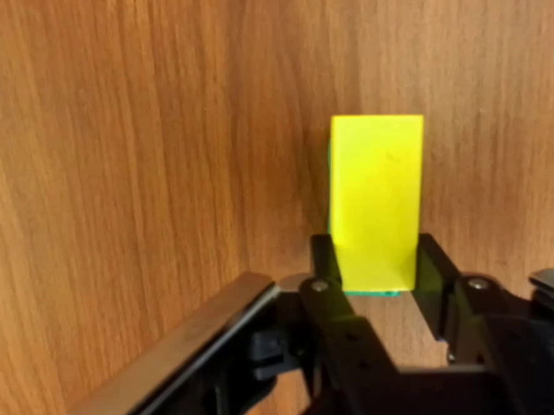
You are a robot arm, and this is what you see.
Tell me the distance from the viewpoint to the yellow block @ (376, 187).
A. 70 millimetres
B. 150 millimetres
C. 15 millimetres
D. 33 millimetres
B
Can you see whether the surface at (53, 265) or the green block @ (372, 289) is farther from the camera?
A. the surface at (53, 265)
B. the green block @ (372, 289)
A
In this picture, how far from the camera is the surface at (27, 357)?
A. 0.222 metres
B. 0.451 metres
A
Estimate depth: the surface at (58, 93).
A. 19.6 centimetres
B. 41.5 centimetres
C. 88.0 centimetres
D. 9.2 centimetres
A
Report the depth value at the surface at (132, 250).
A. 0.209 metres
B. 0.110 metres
A
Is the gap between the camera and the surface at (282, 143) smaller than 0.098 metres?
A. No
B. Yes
A
